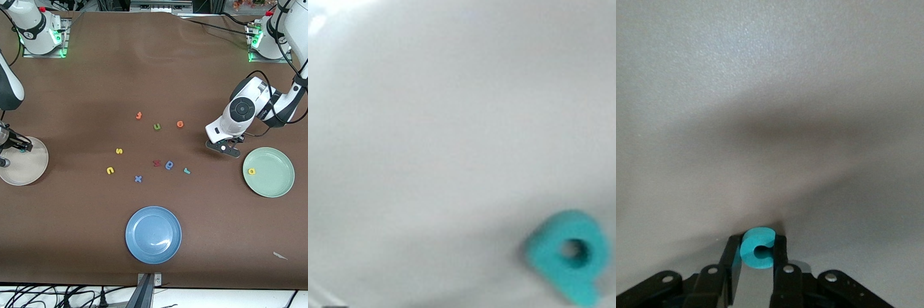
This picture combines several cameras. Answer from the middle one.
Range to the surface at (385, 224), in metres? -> 0.208 m.
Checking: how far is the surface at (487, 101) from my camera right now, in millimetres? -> 196 mm.
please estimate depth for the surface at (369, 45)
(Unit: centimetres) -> 19.2 cm.
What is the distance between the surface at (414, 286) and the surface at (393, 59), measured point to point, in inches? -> 3.0 in.
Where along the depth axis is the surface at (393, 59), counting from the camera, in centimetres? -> 19.3 cm.
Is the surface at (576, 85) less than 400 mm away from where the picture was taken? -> Yes.
